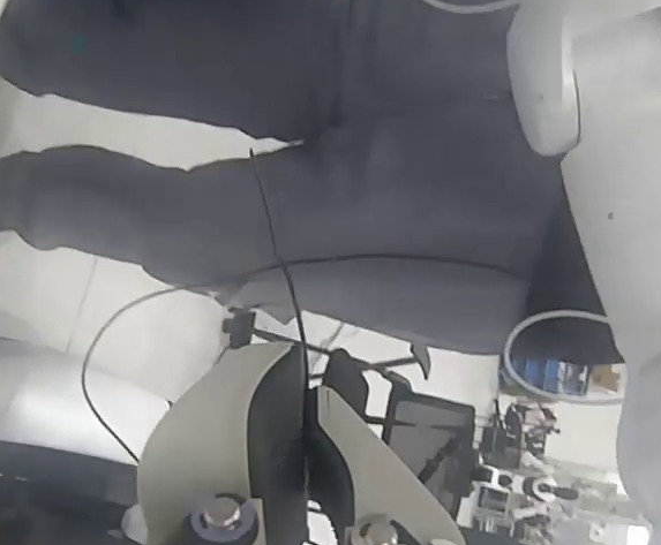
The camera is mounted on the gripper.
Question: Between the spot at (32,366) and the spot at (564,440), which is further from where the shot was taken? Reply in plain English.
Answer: Looking at the spot at (564,440) and the spot at (32,366), the one further back is the spot at (564,440).

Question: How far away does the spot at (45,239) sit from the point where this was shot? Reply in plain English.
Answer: From where the picture was taken, the spot at (45,239) is about 85.8 centimetres away.

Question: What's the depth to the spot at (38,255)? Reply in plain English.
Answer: The distance from the camera to the spot at (38,255) comes out to 107.6 centimetres.

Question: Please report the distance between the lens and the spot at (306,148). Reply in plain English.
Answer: The spot at (306,148) lies at roughly 65.0 centimetres from the camera.

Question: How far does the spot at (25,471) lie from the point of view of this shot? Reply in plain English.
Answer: The depth at the spot at (25,471) is 80.7 centimetres.

